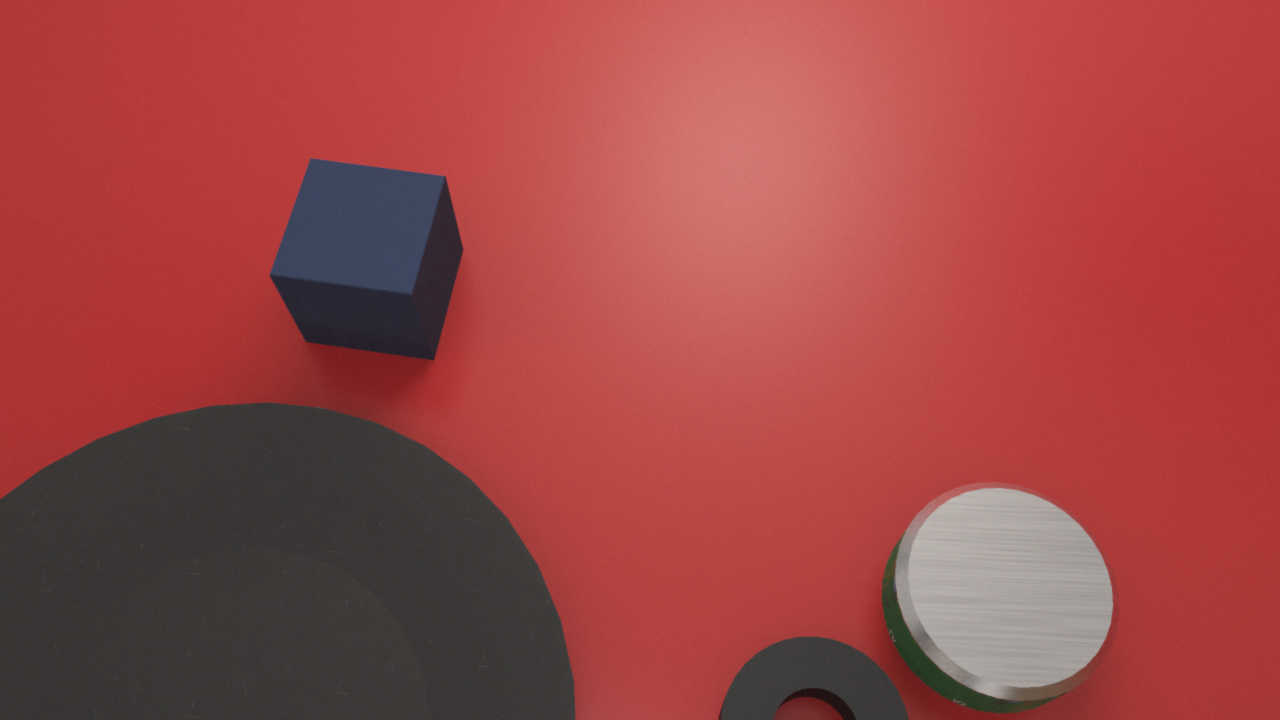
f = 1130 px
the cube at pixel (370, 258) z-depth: 46.3 cm
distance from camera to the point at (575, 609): 45.9 cm
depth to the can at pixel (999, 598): 42.7 cm
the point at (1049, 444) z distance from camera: 49.3 cm
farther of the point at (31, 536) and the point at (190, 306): The point at (190, 306)
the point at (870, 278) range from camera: 53.0 cm
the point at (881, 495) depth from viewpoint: 48.2 cm
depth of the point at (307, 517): 46.7 cm
